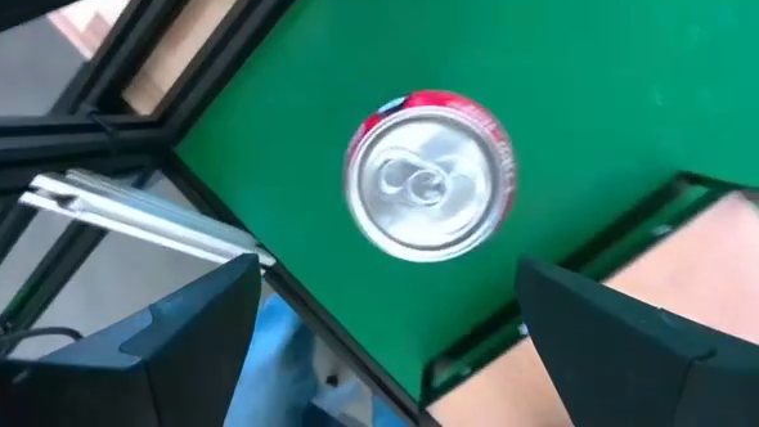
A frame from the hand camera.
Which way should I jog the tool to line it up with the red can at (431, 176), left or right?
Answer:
Right, as far as I can tell.
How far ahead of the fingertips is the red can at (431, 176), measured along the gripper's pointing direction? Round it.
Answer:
Roughly 4 cm ahead of the tips.
